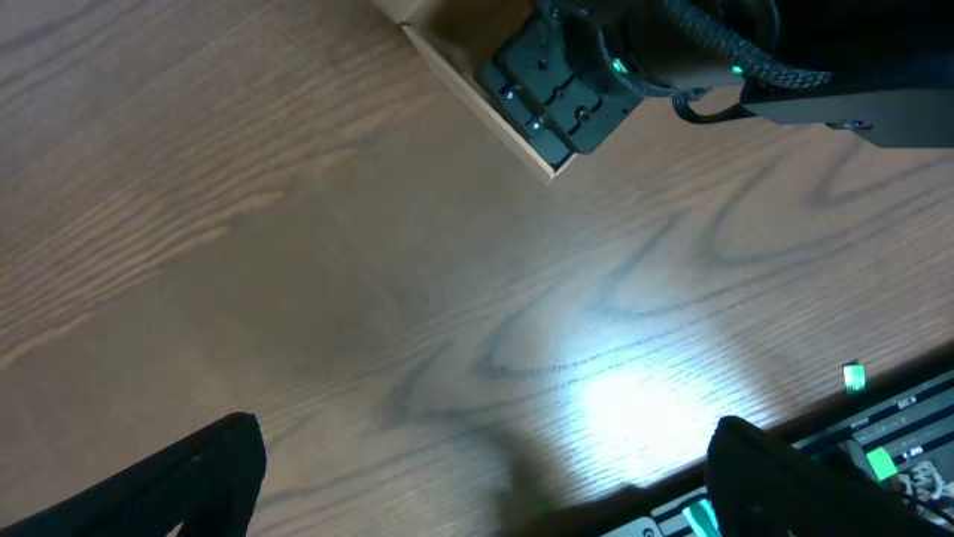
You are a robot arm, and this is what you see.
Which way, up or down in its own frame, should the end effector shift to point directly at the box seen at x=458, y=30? up
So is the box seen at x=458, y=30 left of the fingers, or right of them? left
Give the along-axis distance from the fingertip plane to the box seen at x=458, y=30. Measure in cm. 36.4
